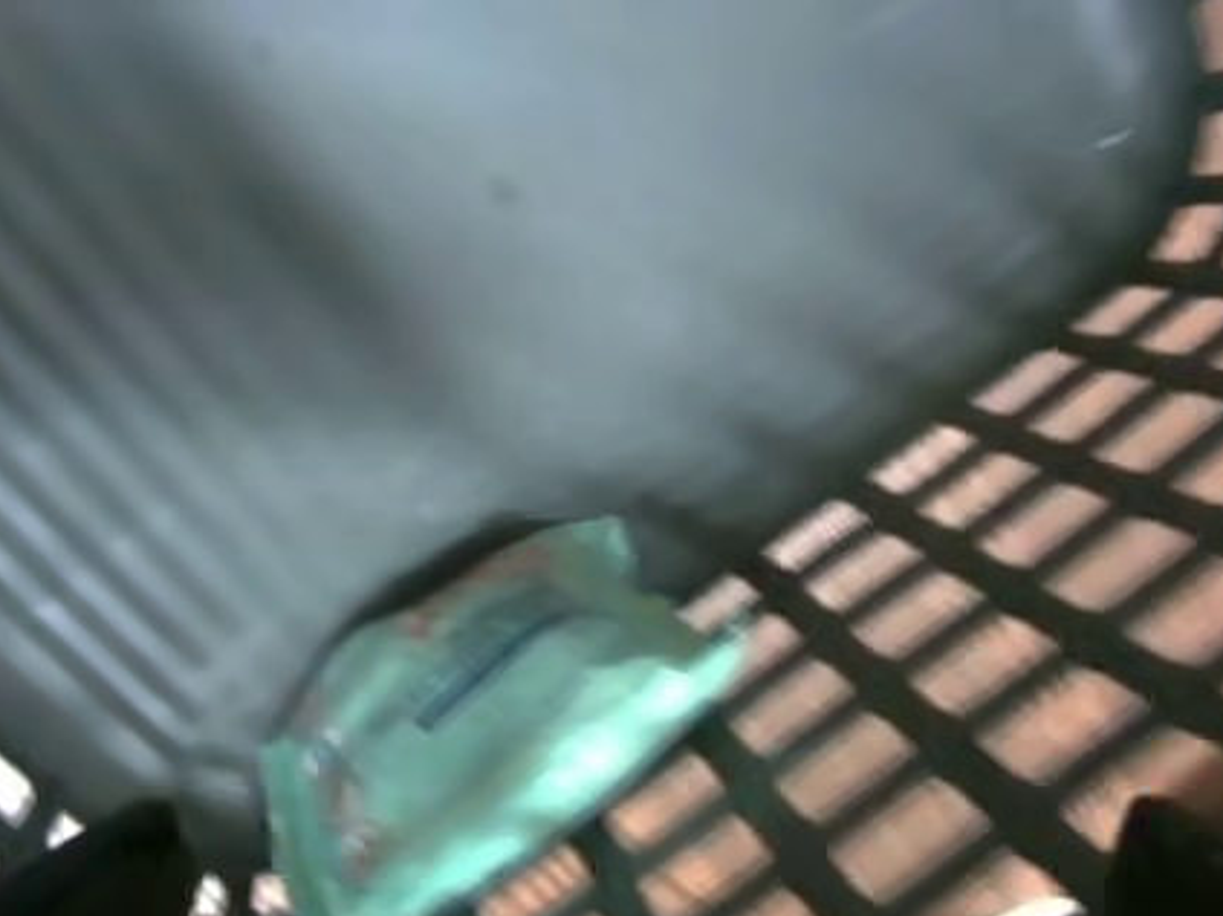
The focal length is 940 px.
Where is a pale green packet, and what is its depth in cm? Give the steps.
Location: (501, 697)
Opposite edges: (281, 873), (639, 594)
Apparent size = sqrt((639 - 281)^2 + (873 - 594)^2) = 454 px
Actual size: about 10.9 cm
Depth = focal length * actual size / apparent size = 940 * 10.9 / 454 = 22.6 cm
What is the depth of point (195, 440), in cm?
23.1
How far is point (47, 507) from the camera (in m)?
0.227
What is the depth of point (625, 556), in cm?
26.3
